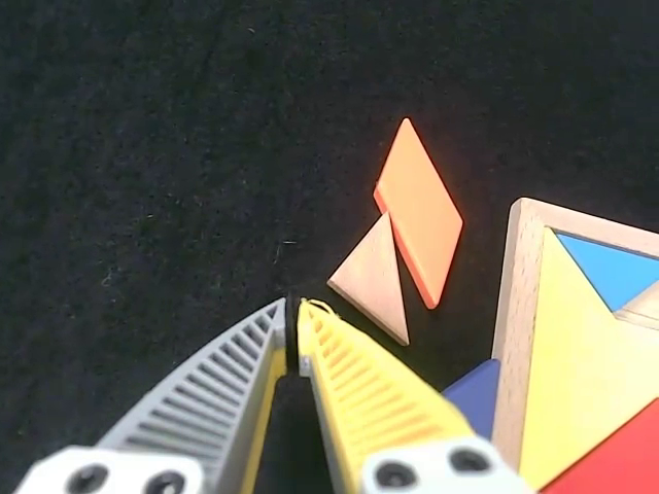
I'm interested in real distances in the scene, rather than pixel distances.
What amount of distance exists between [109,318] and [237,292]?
42 millimetres

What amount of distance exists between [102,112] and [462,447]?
0.169m

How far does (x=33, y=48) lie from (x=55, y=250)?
85 mm

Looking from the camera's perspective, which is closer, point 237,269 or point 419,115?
point 237,269

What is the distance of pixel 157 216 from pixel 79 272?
31 mm

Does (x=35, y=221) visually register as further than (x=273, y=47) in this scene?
No

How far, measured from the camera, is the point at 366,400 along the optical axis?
9.4 centimetres

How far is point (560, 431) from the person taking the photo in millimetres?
153

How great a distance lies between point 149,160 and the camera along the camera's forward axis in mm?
176

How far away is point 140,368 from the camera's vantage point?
0.499 feet

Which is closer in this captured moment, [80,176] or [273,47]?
[80,176]

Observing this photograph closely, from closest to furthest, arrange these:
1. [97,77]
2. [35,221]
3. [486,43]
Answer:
[35,221] → [97,77] → [486,43]

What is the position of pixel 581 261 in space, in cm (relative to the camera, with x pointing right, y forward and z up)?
(9.8, 17.6, -0.8)

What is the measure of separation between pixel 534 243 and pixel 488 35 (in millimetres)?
101

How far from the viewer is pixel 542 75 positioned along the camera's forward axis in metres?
0.208

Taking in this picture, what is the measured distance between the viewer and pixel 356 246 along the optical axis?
6.84 inches

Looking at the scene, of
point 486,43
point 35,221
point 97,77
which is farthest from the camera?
point 486,43

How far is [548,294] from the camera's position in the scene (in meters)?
0.169

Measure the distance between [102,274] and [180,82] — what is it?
81 mm

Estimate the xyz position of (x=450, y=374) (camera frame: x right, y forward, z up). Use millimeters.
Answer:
(46, 163, -46)

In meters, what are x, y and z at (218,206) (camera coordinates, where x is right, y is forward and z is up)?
(-0.037, 0.173, 0.013)

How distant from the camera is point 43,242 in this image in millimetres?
162

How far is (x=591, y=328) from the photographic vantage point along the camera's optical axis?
0.546 feet
